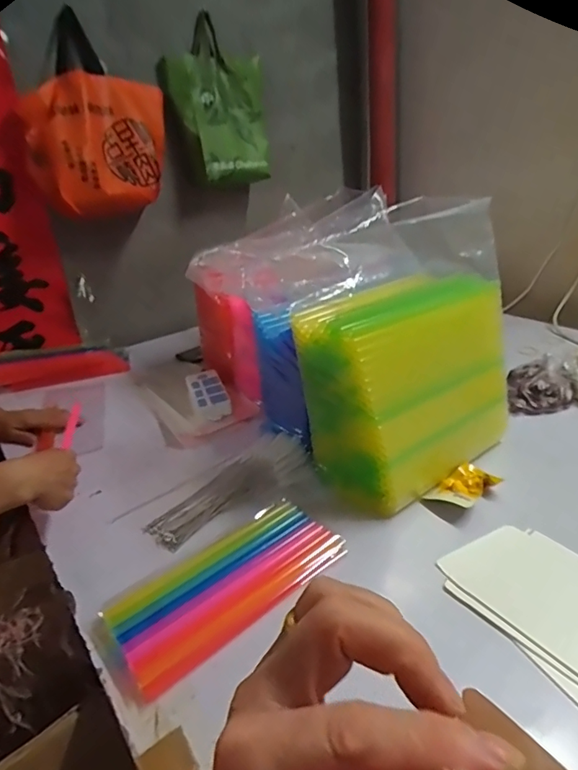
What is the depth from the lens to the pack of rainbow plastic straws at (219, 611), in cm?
57.2
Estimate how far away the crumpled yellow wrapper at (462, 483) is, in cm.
69.5
